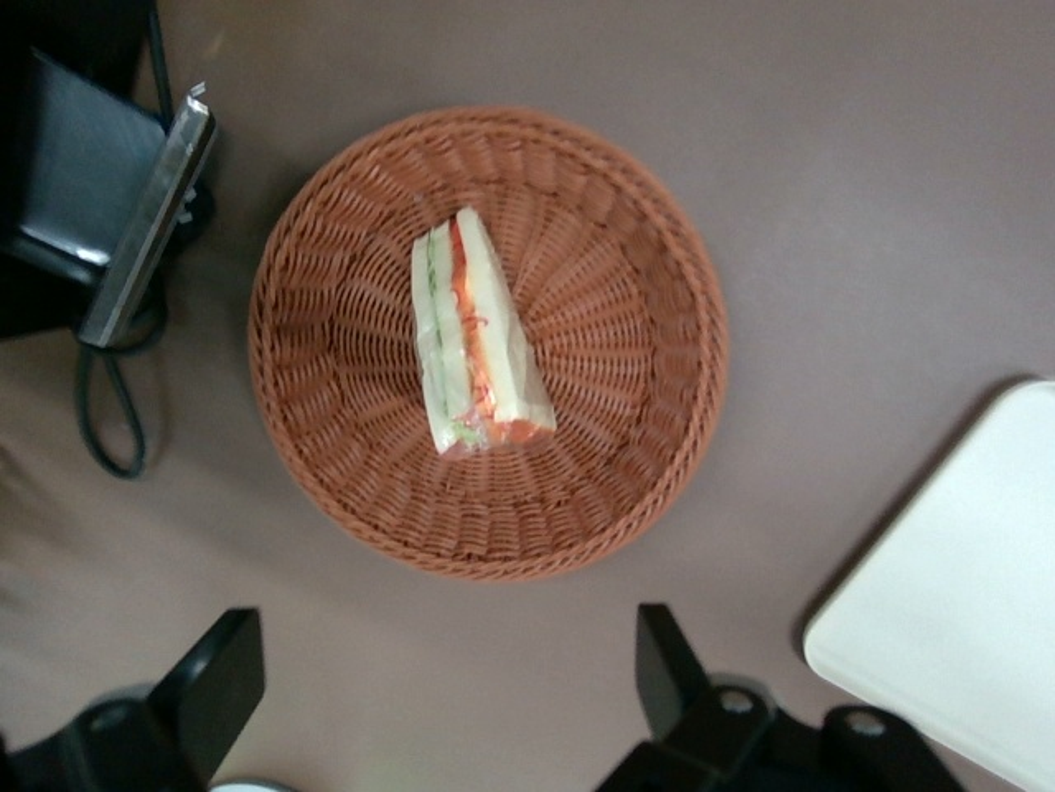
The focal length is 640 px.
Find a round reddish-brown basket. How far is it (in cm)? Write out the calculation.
Location: (660, 446)
Opposite edges: (249, 344), (727, 344)
Span in the image = 727 − 249 = 478 px
Actual span ≈ 29.1 cm
Depth = focal length × actual span / span in the image = 640 × 29.1 / 478 = 39.0 cm
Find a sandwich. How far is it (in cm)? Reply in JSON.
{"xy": [475, 337], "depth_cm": 34.3}
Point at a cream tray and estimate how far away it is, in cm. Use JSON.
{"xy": [956, 594], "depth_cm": 46.5}
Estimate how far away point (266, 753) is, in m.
0.550
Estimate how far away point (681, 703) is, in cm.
11.3
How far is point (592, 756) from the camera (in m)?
0.528
